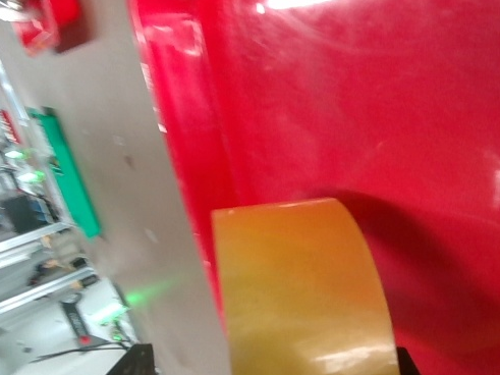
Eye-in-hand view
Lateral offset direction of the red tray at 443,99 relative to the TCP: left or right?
right
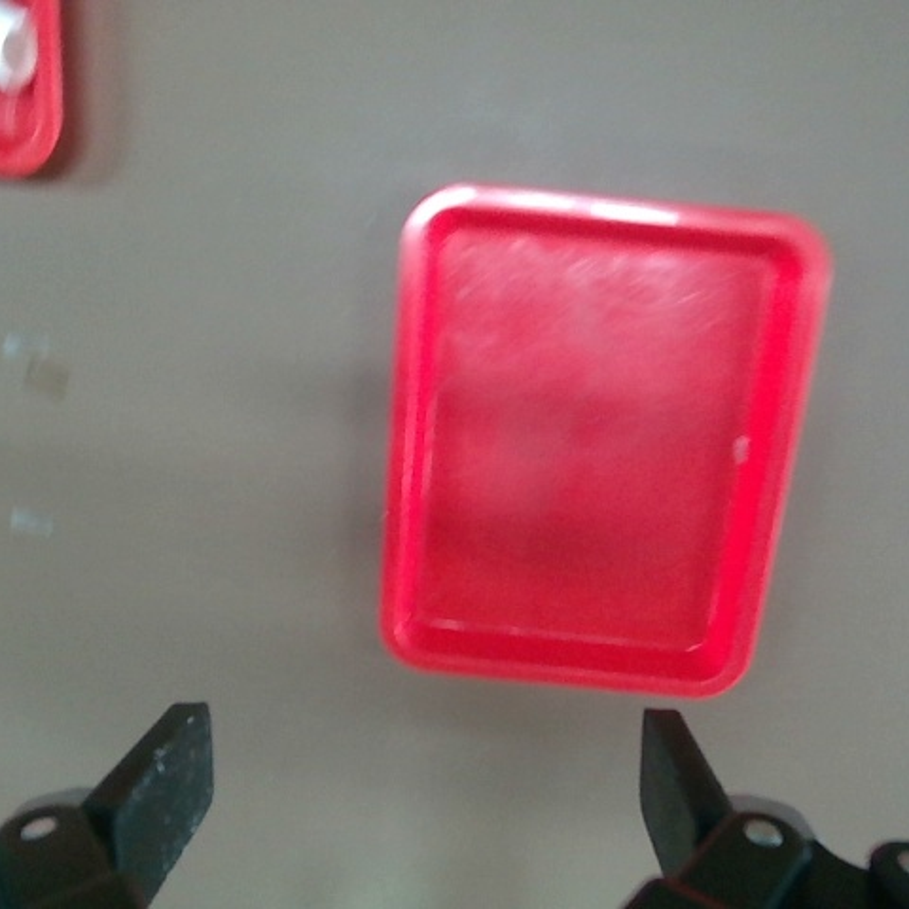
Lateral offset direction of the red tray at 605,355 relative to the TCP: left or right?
right
